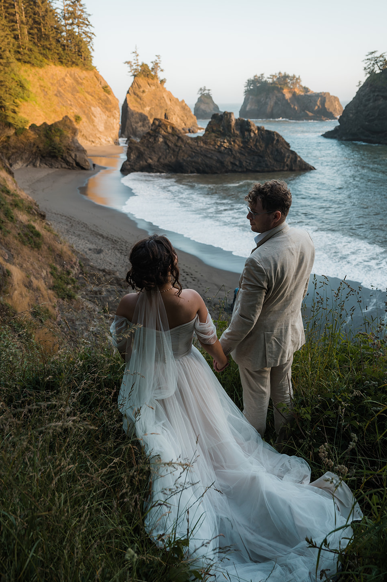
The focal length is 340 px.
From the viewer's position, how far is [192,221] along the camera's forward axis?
48.1 ft

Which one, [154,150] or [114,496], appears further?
[154,150]

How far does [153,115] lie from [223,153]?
35.0 meters

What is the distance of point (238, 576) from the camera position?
5.56 feet

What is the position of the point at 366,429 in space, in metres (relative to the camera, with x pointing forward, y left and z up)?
(2.39, -1.22, -0.98)

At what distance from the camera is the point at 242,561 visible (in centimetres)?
188

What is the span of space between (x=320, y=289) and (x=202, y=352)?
528cm

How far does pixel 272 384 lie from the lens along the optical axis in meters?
2.80

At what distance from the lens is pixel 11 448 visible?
1.70 meters

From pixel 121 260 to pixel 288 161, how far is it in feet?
73.5

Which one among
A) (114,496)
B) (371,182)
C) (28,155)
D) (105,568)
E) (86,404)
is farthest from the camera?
(28,155)

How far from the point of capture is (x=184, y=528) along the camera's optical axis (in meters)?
1.81

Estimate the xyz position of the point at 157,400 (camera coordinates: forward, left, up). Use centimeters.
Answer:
(228, 24, -73)

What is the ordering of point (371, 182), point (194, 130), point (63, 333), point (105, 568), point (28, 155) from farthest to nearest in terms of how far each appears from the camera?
1. point (194, 130)
2. point (28, 155)
3. point (371, 182)
4. point (63, 333)
5. point (105, 568)

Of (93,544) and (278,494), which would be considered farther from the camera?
(278,494)

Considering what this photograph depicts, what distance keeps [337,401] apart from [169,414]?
1284mm

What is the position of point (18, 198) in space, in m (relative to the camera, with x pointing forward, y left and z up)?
(8.10, 4.12, 2.18)

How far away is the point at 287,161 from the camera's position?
27464 millimetres

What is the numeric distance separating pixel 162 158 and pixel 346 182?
48.1ft

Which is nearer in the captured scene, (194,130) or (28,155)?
(28,155)

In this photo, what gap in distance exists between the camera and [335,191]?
19.9m

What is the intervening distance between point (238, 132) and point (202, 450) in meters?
30.8

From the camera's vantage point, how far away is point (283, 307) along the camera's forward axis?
2496 millimetres
